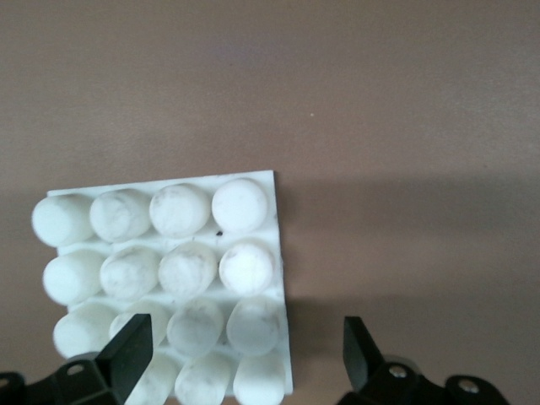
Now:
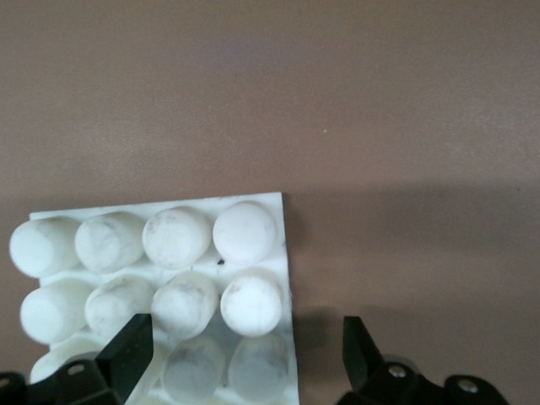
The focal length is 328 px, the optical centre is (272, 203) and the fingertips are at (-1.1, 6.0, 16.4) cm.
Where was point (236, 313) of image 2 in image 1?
[232, 276]
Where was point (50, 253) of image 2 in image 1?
[67, 225]
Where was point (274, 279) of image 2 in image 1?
[267, 247]
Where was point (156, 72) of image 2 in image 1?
[159, 62]
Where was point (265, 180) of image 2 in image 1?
[258, 160]
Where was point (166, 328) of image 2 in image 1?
[172, 290]
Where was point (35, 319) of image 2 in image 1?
[56, 283]
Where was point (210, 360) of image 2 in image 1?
[211, 318]
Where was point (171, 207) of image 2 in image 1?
[174, 184]
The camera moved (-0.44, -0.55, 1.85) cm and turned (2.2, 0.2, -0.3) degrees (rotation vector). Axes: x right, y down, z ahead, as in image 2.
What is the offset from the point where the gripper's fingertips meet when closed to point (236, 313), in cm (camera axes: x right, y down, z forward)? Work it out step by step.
Match in image 1: (232, 276)
Lens distortion: small
Without the rotation = (232, 276) rotated by (-2.2, -0.2, 0.3) degrees = (230, 289)
Shift in y = 289 - 313 = -24 px
Pixels from centre = 289 - 203 = 86 px
Depth = (focal length * move down - pixels from centre * move ahead) / shift = (328 * (-0.55) - 86 * 1.85) / (-24) = (-180.4 - 159.1) / (-24) = -339.5 / (-24) = 14.1 cm
Right of the camera = (x - centre x) * depth / focal length = (236 - 272) * 14.1 / 328 = -1.5 cm
Down from the camera = (y - centre y) * depth / focal length = (313 - 203) * 14.1 / 328 = 4.7 cm
Offset = (right, down, depth) - fingertips = (-1.5, 4.7, 14.1) - (-1.1, 6.0, 16.4) = (-0.4, -1.3, -2.3) cm
Between the fingers? maybe
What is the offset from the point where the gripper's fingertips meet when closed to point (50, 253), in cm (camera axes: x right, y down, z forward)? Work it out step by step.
Match in image 1: (67, 225)
Lens distortion: small
Without the rotation = (67, 225) rotated by (-2.2, -0.2, 0.3) degrees = (65, 237)
Shift in y = 237 - 253 = -16 px
Pixels from centre = 237 - 203 = 34 px
Depth = (focal length * move down - pixels from centre * move ahead) / shift = (328 * (-0.55) - 34 * 1.85) / (-16) = (-180.4 - 62.9) / (-16) = -243.3 / (-16) = 15.2 cm
Right of the camera = (x - centre x) * depth / focal length = (50 - 272) * 15.2 / 328 = -10.3 cm
Down from the camera = (y - centre y) * depth / focal length = (253 - 203) * 15.2 / 328 = 2.3 cm
Offset = (right, down, depth) - fingertips = (-10.3, 2.3, 15.2) - (-1.1, 6.0, 16.4) = (-9.2, -3.7, -1.2) cm
Between the fingers? no
